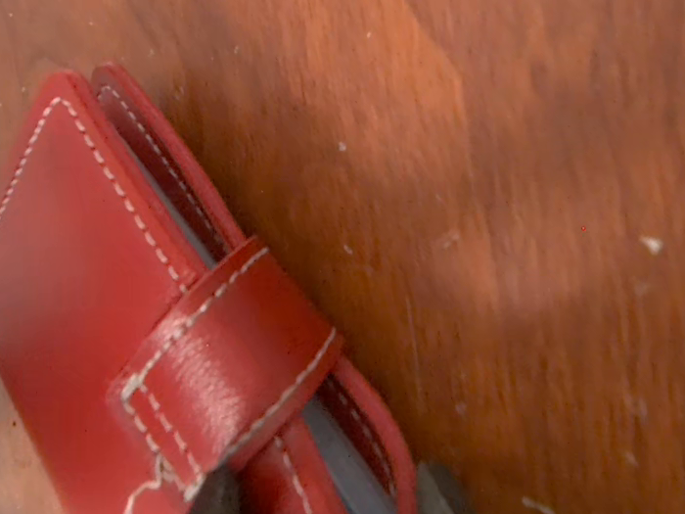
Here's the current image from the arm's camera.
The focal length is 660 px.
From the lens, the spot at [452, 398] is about 10.9cm away.
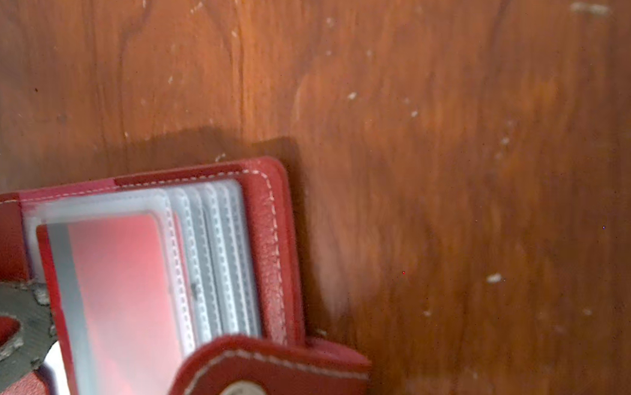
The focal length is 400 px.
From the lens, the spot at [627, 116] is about 7.1cm away.
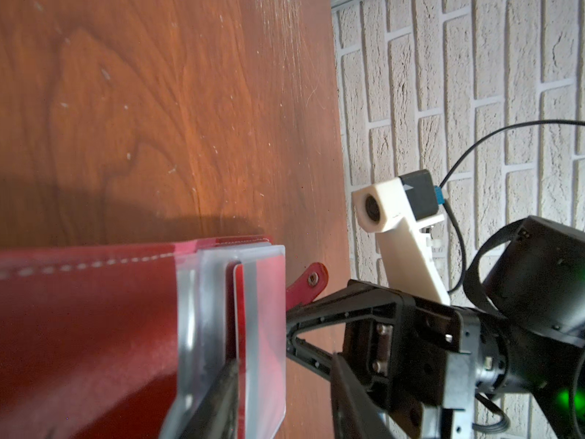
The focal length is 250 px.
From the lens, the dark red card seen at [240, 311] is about 9.5cm away.
